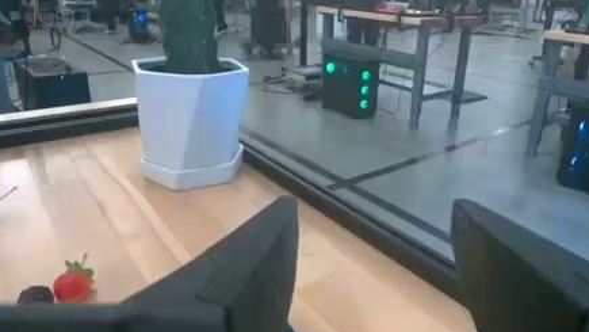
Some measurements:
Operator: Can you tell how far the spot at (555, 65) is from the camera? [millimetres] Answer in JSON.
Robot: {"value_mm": 2432}
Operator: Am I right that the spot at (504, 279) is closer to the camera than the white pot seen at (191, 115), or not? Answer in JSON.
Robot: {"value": true}
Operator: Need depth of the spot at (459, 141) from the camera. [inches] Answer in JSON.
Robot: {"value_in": 108.1}
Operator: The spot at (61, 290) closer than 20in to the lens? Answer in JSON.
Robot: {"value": true}
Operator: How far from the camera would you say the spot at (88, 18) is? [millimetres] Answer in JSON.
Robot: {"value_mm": 4154}
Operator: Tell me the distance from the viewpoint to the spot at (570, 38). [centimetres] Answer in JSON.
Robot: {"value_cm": 205.8}
